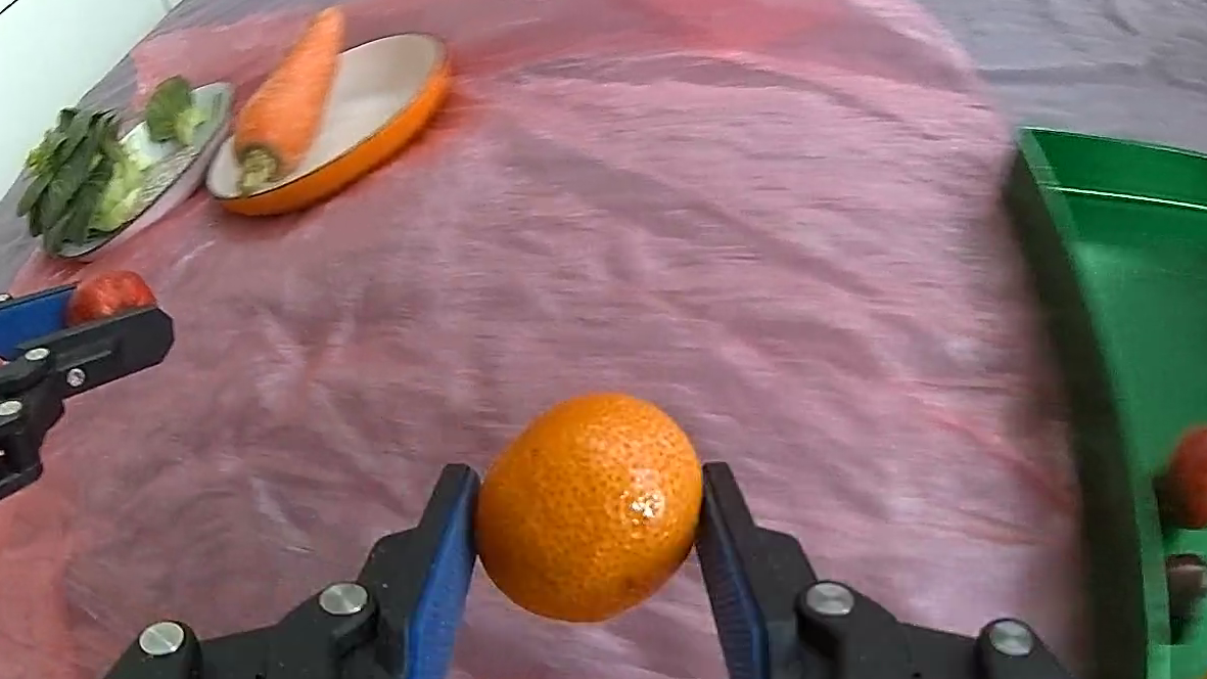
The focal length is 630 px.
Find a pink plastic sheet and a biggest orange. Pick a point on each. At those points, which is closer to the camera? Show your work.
Pink plastic sheet: at (707, 181), depth ≈ 24.5 cm
Biggest orange: at (589, 508), depth ≈ 9.9 cm
Depths: 9.9 < 24.5
Closer to the camera: biggest orange
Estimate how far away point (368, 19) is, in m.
0.413
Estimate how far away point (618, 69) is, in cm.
32.1
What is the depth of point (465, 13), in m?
0.376
